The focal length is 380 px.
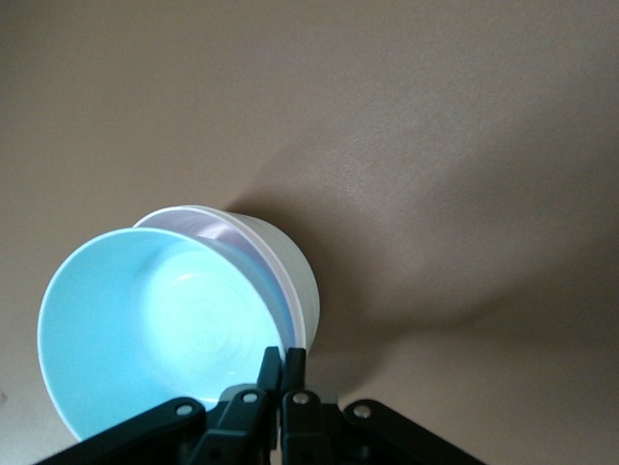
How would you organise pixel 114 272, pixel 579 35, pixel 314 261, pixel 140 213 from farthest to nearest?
pixel 140 213 → pixel 314 261 → pixel 114 272 → pixel 579 35

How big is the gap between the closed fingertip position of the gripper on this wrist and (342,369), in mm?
60

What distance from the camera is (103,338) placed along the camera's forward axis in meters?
0.189

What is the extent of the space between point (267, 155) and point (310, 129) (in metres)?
0.030

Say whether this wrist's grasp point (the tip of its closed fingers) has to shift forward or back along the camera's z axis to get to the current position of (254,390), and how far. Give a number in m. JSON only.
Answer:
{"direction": "back", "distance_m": 0.042}

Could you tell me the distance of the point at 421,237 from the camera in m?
0.186

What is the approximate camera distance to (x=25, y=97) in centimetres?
28.5

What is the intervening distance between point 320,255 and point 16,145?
0.269m

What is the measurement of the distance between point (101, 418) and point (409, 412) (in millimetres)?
154

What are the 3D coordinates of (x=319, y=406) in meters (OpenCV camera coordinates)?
(0.002, 0.053, 0.114)

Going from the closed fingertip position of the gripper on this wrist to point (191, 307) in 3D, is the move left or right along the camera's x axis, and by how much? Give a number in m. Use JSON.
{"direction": "left", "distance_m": 0.056}

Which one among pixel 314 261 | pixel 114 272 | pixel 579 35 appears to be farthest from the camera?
pixel 314 261

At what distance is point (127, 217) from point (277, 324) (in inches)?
6.66

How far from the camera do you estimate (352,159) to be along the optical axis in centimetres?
19.4

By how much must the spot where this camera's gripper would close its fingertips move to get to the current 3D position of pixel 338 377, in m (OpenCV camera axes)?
(0.026, 0.023, 0.051)

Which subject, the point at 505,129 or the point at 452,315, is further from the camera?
the point at 452,315

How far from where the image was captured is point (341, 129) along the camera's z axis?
193mm

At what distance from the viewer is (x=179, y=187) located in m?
0.240

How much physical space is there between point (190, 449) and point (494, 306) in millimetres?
144

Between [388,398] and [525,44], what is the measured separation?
0.604ft

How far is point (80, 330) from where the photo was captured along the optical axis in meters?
0.179

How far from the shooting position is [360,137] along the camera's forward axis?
7.49 inches

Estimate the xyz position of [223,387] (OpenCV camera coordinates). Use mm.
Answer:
(-48, 83, 203)

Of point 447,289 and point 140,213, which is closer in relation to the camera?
point 447,289

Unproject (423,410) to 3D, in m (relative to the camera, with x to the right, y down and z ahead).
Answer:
(0.059, 0.094, 0.199)

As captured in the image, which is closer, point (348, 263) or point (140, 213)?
point (348, 263)

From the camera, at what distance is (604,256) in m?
0.156
